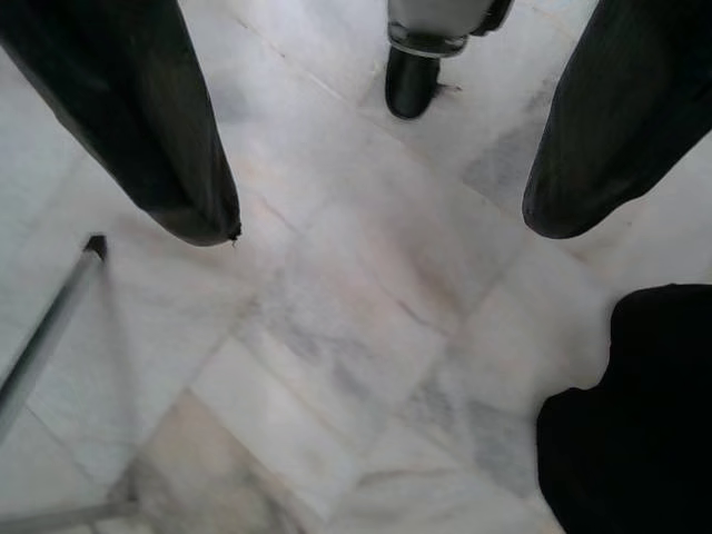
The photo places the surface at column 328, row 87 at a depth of 0.619m.
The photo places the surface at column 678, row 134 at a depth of 0.064m.
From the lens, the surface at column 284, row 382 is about 0.674m away.
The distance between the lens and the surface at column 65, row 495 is 0.711m.
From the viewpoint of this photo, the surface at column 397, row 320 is 0.663m away.
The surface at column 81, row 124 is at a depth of 0.062m.
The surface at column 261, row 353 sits 0.669m from the camera.
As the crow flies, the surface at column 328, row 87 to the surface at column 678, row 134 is 0.608m.
